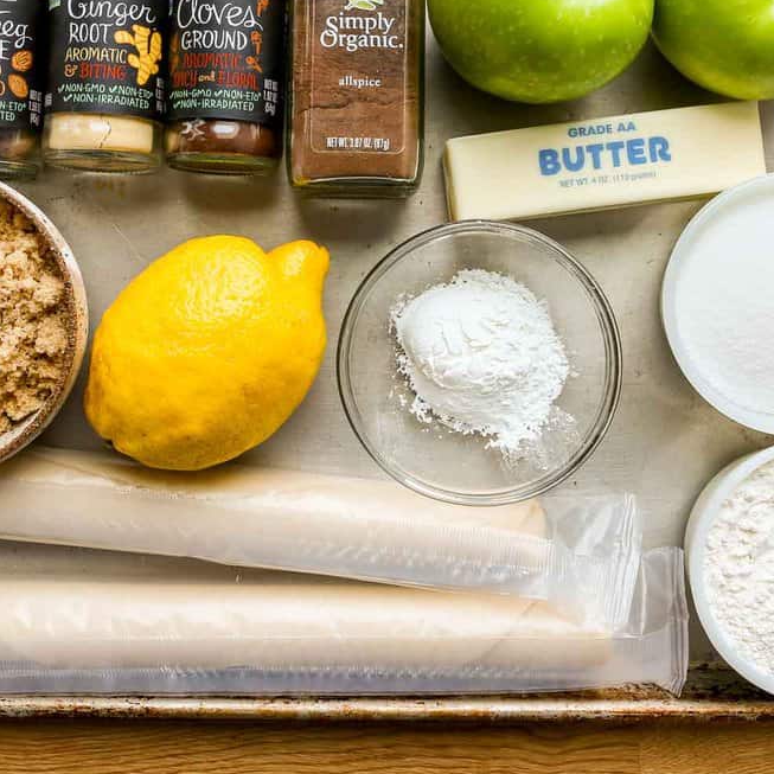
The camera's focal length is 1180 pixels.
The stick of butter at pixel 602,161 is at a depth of 18.0in.
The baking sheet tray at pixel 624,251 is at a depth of 18.6in.
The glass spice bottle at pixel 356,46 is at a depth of 17.0in.
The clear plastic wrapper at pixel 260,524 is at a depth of 17.6in.
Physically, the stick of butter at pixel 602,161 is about 4.8in in length.
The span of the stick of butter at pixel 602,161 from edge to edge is 1.4in.
